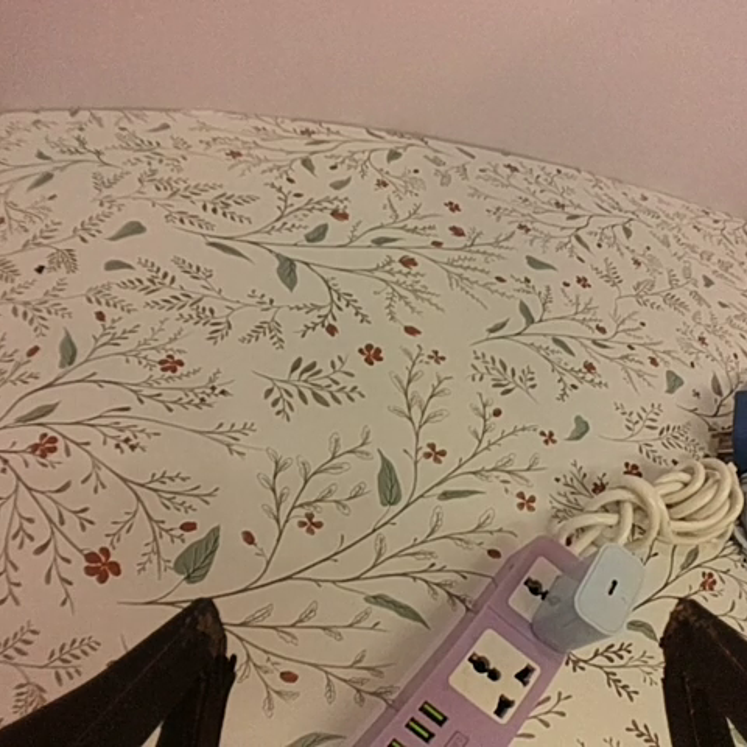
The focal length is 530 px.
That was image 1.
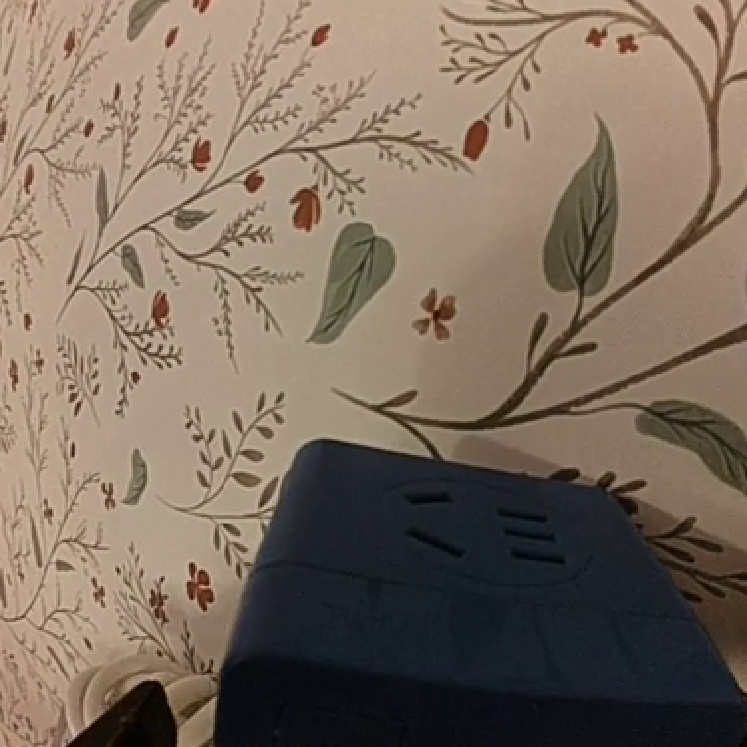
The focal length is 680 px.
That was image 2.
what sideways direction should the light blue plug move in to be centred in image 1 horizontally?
Left
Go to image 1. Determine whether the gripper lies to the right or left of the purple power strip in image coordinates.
Left
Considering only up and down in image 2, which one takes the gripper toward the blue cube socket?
Up
